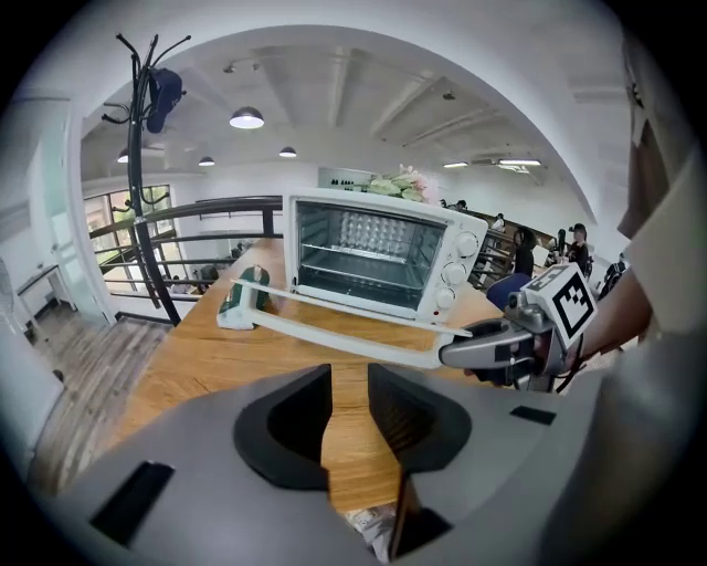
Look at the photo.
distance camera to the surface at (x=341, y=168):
188 in.
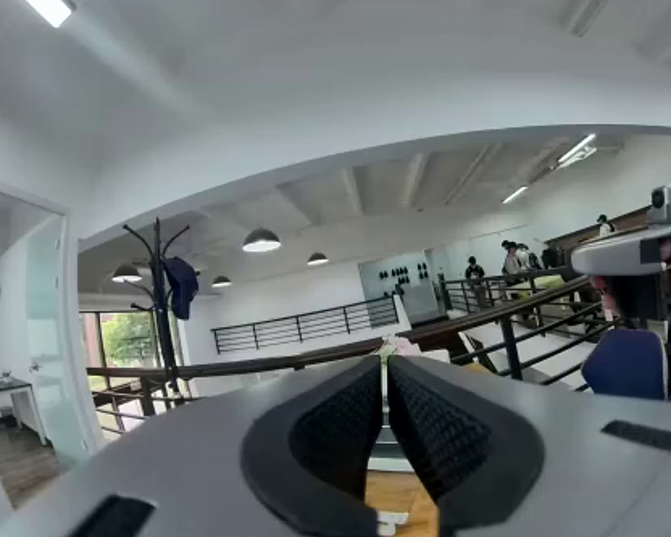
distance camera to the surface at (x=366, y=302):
248 in.
